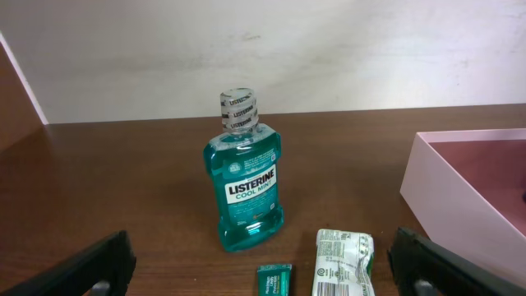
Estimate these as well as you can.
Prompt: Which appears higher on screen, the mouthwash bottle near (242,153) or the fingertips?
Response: The mouthwash bottle near (242,153)

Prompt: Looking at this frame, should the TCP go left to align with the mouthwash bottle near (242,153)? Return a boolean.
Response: True

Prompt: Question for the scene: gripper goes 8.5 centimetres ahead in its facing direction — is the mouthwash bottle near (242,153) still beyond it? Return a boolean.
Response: True

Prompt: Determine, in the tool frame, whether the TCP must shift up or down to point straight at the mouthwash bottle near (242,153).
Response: Down

